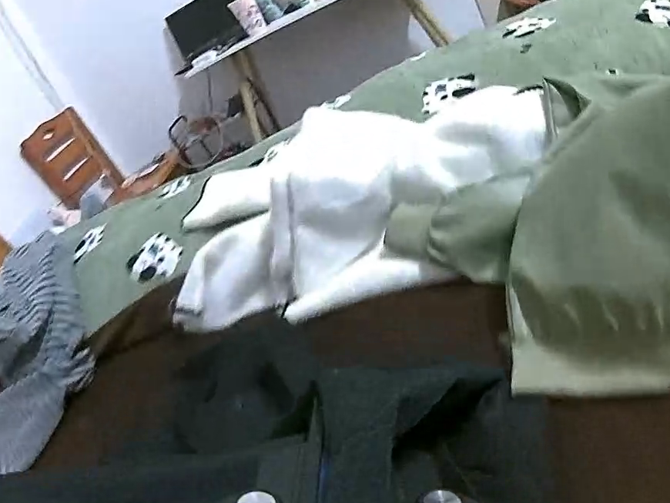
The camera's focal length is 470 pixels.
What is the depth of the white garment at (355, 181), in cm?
62.2
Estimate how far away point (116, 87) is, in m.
1.869
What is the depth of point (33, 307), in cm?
72.4
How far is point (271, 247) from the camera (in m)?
0.640
